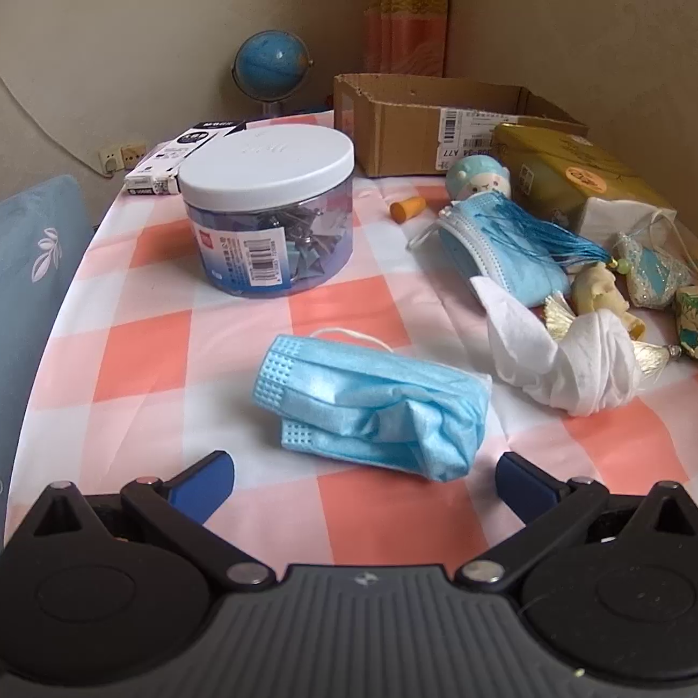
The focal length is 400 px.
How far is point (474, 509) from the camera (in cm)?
13.9
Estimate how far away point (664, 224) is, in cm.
21.3
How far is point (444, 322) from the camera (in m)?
0.20
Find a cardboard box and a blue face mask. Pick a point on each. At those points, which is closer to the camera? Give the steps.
Cardboard box: pixel (407, 124), depth ≈ 27.6 cm
Blue face mask: pixel (353, 403), depth ≈ 14.1 cm
Comparison: 14.1 < 27.6
Closer: blue face mask
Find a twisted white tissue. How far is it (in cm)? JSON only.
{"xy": [589, 371], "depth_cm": 14.9}
